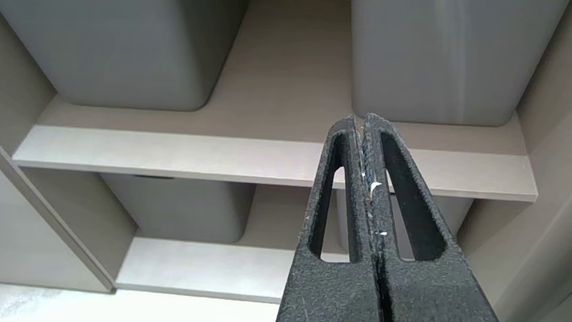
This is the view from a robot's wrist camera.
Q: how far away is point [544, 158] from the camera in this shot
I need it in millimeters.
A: 499 mm.
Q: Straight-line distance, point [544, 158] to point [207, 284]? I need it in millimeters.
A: 659 mm.
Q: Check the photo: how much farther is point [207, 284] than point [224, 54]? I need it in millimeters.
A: 205 mm.
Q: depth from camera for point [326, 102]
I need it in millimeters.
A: 636 mm.
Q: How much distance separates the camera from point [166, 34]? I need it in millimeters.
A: 527 mm.
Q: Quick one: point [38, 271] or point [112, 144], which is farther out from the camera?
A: Point [38, 271].
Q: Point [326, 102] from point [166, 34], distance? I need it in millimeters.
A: 239 mm.
